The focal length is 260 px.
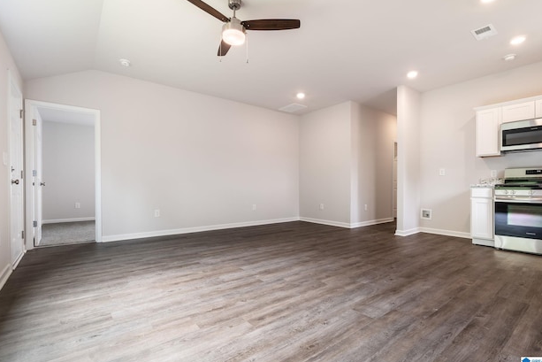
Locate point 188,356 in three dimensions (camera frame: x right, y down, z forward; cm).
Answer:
(-44, 95, 139)

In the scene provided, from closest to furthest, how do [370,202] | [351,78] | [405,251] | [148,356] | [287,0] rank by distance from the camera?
[148,356]
[287,0]
[405,251]
[351,78]
[370,202]

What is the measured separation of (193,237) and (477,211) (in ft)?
14.9

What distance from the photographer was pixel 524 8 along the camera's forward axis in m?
2.54

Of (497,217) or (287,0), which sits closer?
(287,0)

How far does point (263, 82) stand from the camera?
14.7 feet

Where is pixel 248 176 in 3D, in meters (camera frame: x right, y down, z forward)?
(-0.49, -0.10, 5.73)

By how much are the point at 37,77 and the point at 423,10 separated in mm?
5012

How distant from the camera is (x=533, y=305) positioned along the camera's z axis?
6.38 feet

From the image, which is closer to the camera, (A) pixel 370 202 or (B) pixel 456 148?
(B) pixel 456 148

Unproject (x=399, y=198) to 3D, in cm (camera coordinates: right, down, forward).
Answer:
(232, 32, 464)

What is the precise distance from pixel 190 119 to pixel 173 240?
228 cm

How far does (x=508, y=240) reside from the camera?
3.54 m

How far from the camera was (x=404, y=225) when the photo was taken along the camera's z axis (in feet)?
15.0

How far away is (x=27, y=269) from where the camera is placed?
283 cm

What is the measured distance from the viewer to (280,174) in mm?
6289

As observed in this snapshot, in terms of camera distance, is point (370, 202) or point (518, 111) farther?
point (370, 202)

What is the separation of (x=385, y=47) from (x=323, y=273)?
114 inches

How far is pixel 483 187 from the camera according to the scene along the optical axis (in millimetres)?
3834

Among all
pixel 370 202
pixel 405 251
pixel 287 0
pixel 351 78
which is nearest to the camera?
pixel 287 0

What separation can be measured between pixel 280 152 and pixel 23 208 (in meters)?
4.71

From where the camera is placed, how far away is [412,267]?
2841 mm

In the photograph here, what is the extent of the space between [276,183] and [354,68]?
10.2 feet
